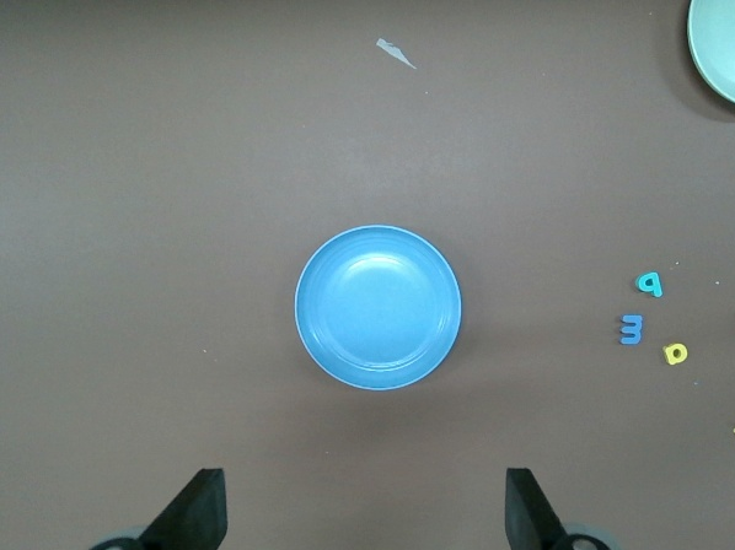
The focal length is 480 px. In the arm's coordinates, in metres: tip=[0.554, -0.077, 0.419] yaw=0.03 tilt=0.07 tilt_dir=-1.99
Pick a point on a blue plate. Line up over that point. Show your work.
Blue plate: at (377, 301)
Spot straight below the gripper: (399, 299)
Gap right in the image ≈ -0.026 m
Gap up in the image ≈ -0.002 m
Image right, in the arm's axes = (cos(yaw), sin(yaw)) = (cos(0.03), sin(0.03)) = (1.000, 0.030)
Image up, in the arm's axes = (-sin(yaw), cos(yaw)) = (-0.030, 1.000)
Move = gap right × image right + gap up × image up = -0.026 × (1.000, 0.030) + (-0.002) × (-0.030, 1.000) = (-0.026, -0.003) m
New position = tip + move = (0.554, -0.077) + (-0.026, -0.003) = (0.528, -0.080) m
Distance to move = √((-0.026)² + (-0.003)²) = 0.026 m
Lined up before moving (within 0.02 m)? 0.026 ≥ 0.02, so no
